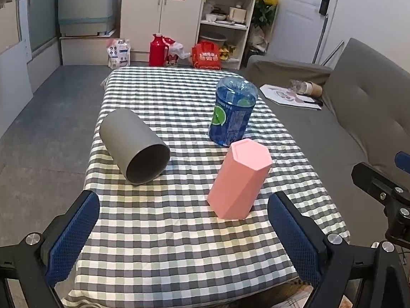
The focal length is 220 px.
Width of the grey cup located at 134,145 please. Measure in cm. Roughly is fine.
7 cm, roughly.
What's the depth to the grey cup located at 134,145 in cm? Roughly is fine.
27 cm, roughly.
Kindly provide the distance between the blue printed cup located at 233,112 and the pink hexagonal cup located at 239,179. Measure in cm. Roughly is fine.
Roughly 14 cm.
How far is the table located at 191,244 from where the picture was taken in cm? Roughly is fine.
Somewhere near 24 cm.
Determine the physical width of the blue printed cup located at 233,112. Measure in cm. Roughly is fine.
I'd estimate 6 cm.
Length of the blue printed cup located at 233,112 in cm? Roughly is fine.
I'd say 13 cm.
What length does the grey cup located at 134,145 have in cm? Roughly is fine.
Around 12 cm long.
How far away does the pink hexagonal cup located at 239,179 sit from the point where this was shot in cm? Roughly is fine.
Looks like 24 cm.
